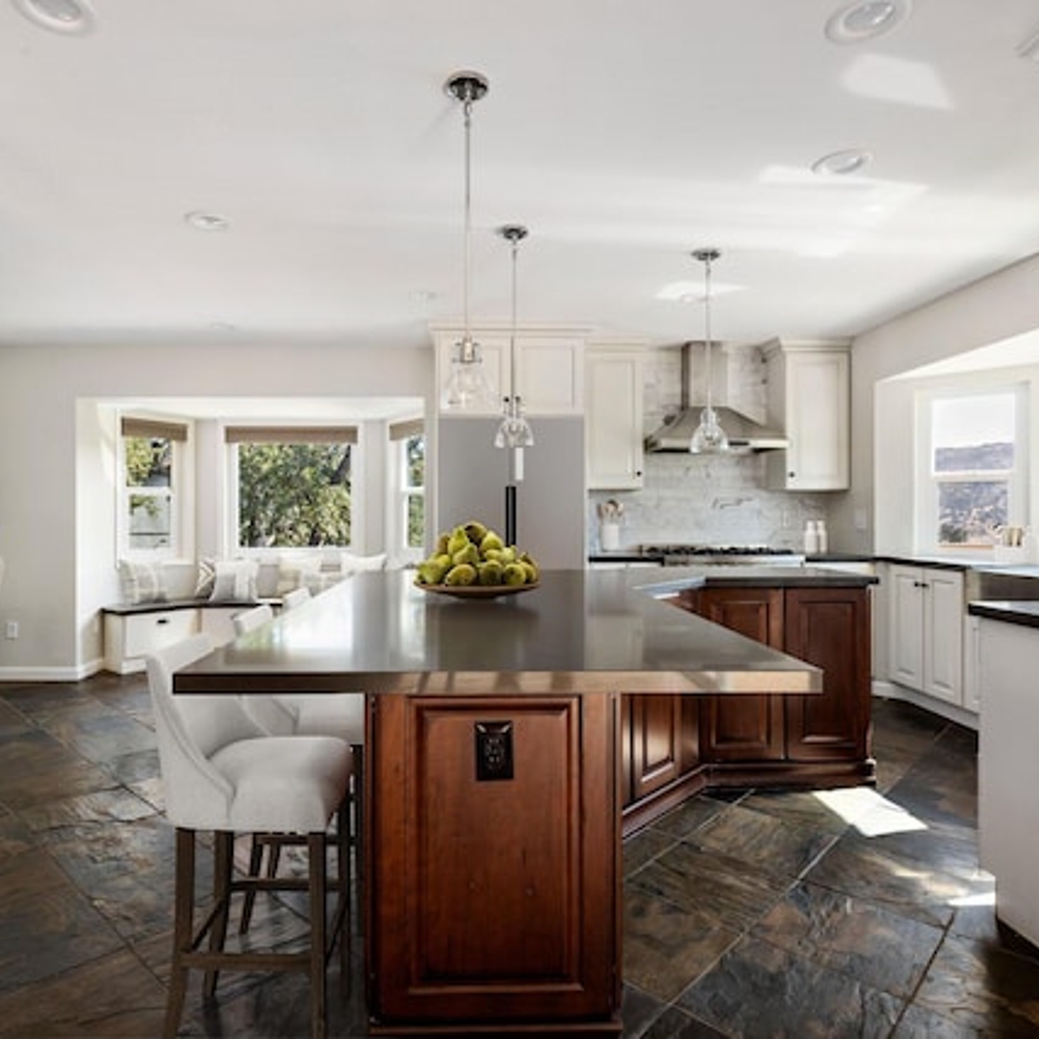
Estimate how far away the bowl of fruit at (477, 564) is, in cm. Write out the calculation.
Edge pixels: (415, 569), (540, 569)
Actual span: about 40.0 cm
Apparent span = 540 - 415 = 125 px
Focal length: about 740 px
Depth = focal length * actual span / apparent span = 740 * 40.0 / 125 = 236.8 cm
